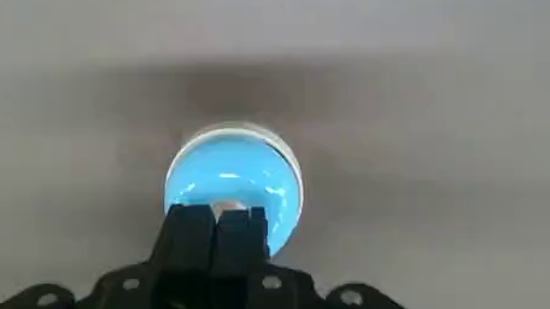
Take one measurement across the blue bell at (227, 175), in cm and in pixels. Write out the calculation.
Physical size ~ 5.9 cm
Edges: (176, 155), (301, 205)
Apparent size = sqrt((301 - 176)**2 + (205 - 155)**2) = 135 px
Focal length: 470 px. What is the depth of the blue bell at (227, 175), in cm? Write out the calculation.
Distance = focal length * physical size / apparent size = 470 * 5.9 / 135 = 20.5 cm
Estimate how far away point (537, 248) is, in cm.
21.7
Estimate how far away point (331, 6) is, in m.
0.203
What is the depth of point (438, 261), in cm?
22.0
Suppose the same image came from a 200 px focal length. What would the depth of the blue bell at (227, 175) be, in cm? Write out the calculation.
Distance = focal length * physical size / apparent size = 200 * 5.9 / 135 = 8.7 cm
